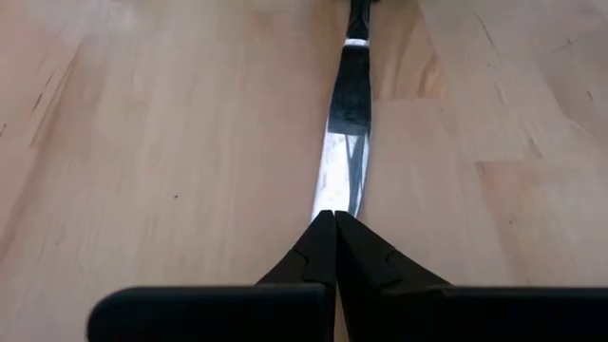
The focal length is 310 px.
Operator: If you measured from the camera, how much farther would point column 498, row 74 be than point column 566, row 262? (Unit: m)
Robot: 0.04 m
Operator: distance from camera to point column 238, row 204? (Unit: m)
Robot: 0.12 m
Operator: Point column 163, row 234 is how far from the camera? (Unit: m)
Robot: 0.11 m
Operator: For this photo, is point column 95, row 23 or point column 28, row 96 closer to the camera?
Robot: point column 28, row 96
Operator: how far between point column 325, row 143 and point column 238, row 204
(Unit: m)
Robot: 0.04 m
